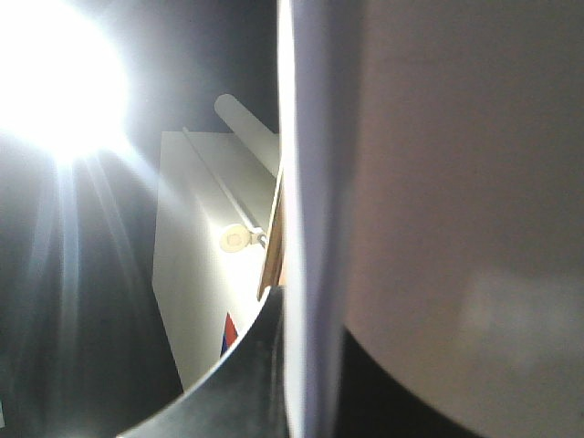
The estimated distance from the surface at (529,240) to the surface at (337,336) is 26 centimeters.
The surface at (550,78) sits 29 centimeters from the camera.
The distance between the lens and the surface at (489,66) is 30 centimeters.
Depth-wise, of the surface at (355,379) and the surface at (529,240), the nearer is the surface at (355,379).
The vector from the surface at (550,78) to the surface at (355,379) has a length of 29 centimeters.
